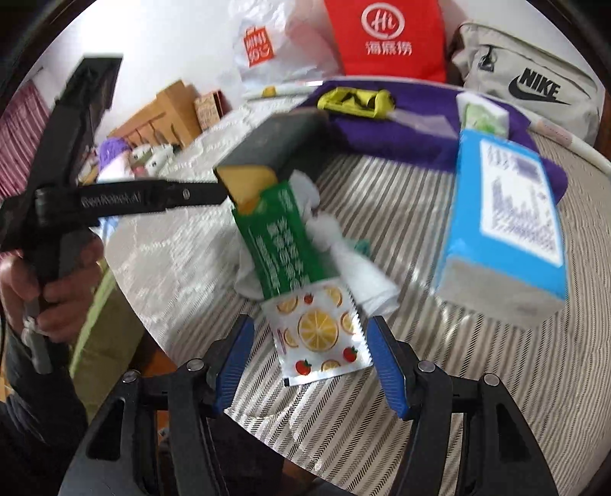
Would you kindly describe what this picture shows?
A gripper with blue-tipped jaws is over a striped tablecloth holding small packets, a blue pack and a purple cloth, with bags behind them and a hand holding a black tool at the left.
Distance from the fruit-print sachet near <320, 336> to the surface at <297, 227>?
8.1 cm
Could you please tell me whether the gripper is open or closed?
The gripper is open.
